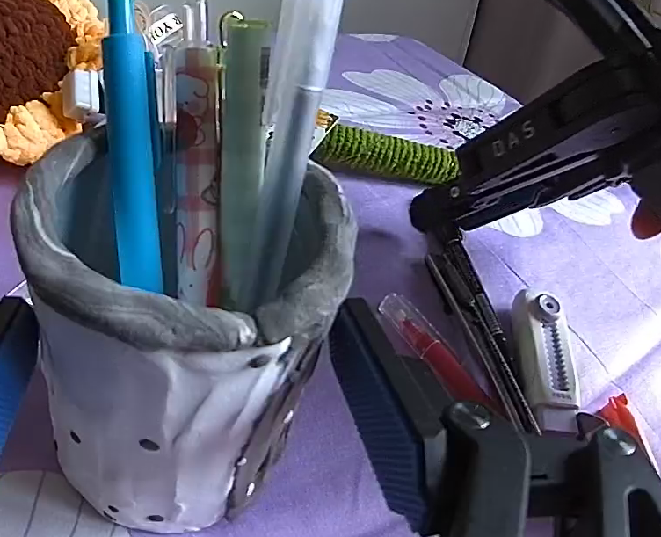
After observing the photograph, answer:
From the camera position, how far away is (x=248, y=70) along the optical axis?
0.106 m

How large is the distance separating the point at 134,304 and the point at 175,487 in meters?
0.059

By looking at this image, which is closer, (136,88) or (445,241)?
(136,88)

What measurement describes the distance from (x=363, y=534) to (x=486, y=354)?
0.094 metres

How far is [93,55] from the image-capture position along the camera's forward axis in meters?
0.252

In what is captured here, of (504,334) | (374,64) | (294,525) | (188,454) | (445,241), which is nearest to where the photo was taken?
(188,454)

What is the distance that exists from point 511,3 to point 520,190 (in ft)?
2.613

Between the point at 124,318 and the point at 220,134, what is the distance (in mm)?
54

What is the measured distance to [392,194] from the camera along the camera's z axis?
0.309m

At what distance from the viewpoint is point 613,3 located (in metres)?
0.159

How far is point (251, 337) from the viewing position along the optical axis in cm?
8.5

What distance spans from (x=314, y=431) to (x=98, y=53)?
21.9 centimetres

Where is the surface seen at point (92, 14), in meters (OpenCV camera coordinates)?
(-0.154, -0.169, 0.305)

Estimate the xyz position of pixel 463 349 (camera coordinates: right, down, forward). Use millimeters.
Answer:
(58, 36, 227)

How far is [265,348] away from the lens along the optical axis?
87mm

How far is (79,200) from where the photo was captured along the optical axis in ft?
0.353

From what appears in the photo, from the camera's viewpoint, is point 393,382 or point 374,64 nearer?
point 393,382

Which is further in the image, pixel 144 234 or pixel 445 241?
pixel 445 241

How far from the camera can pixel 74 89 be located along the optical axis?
228 millimetres

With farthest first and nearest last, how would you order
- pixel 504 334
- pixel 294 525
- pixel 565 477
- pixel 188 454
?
1. pixel 504 334
2. pixel 294 525
3. pixel 188 454
4. pixel 565 477

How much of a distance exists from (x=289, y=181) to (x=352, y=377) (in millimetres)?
44

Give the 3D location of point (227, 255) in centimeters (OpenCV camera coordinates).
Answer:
(-2.3, -0.3, 12.2)

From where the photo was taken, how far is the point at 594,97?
15.8 centimetres
